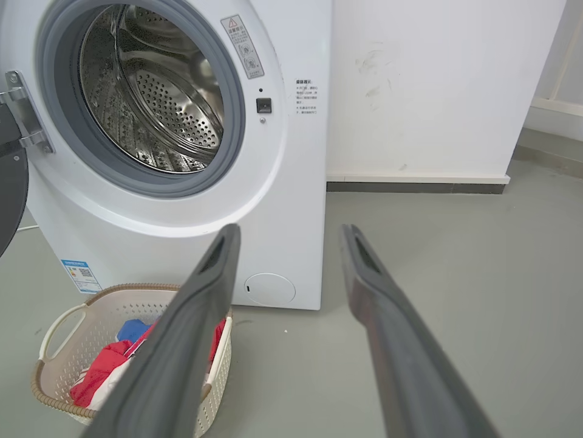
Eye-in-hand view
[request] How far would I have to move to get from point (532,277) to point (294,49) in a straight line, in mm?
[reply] My estimate is 826 mm.
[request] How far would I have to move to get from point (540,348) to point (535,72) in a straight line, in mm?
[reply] My estimate is 789 mm.
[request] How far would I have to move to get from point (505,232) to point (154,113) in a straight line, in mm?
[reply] My estimate is 1091 mm.
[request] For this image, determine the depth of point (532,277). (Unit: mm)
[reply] That's 781 mm.
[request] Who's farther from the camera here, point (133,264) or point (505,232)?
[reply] Point (505,232) is deeper.
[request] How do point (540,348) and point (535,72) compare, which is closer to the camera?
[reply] Point (540,348), by the look of it.
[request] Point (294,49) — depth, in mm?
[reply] I'd say 384 mm.
